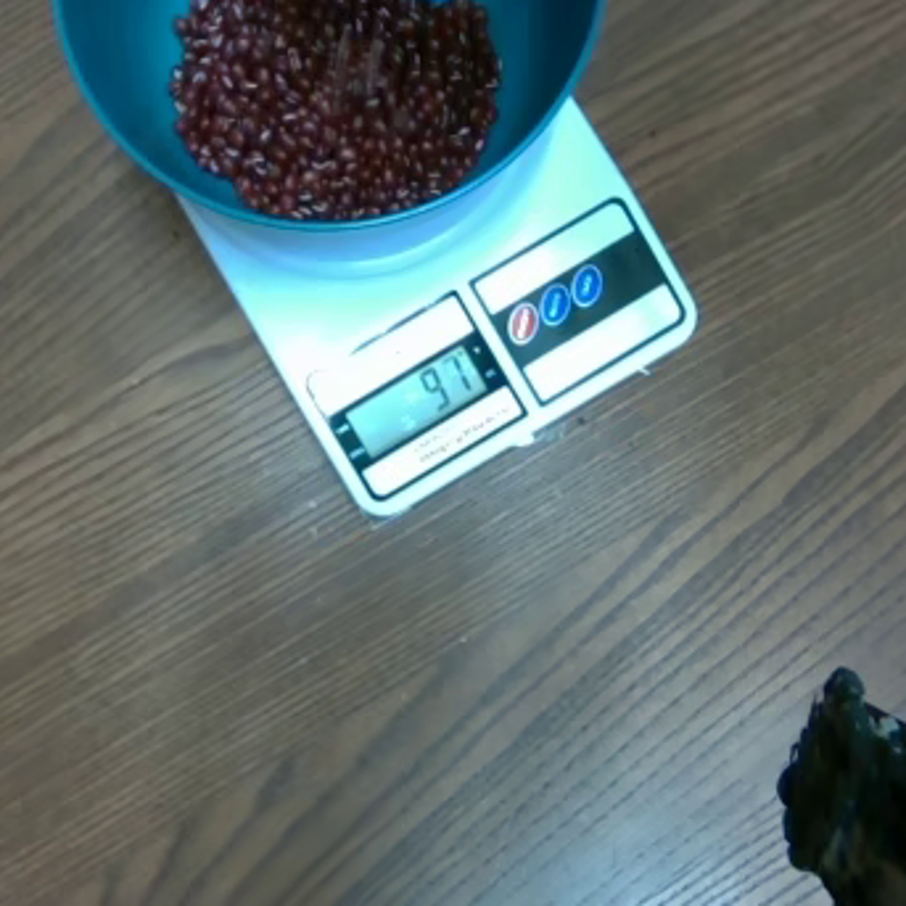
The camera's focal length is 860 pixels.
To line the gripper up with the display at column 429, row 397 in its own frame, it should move 1.0 centimetres right and 6.2 centimetres down.
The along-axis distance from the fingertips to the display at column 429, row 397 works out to 23.3 centimetres.
